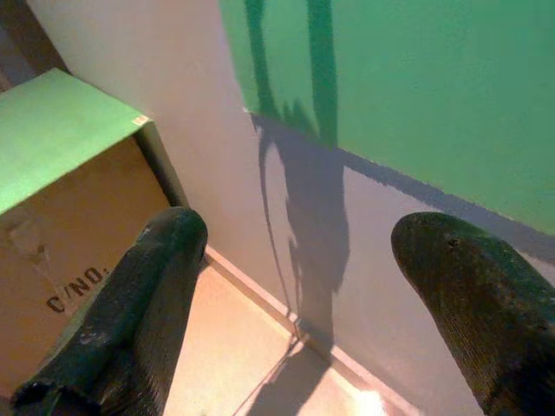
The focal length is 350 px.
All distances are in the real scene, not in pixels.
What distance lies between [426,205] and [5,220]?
0.638 metres

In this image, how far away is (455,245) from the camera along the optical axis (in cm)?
7.5

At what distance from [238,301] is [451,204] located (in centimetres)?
76.9

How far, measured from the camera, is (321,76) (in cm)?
26.1

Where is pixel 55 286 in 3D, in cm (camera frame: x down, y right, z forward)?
(16.7, -44.9, 71.0)

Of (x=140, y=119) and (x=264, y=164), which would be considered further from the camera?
(x=140, y=119)

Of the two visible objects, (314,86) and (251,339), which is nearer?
(314,86)

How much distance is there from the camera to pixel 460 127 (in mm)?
203

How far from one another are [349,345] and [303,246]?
9.38 inches

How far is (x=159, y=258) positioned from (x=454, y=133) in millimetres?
196

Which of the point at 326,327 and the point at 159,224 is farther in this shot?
the point at 326,327

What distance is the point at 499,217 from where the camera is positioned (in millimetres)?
216

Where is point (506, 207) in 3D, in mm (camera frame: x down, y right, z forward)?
(2, 138, 210)

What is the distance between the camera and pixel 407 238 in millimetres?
92

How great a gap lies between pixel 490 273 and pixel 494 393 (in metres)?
0.021

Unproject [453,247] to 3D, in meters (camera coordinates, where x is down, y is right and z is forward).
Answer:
(0.009, 0.038, 0.075)

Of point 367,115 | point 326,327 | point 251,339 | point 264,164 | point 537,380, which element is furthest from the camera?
point 251,339

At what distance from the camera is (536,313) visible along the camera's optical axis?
5.9cm

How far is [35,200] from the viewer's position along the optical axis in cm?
59.0

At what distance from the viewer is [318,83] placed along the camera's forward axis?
267 mm

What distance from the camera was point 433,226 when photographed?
8.3 cm

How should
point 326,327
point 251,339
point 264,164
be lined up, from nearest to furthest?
point 264,164
point 326,327
point 251,339

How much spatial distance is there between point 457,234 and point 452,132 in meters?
0.155
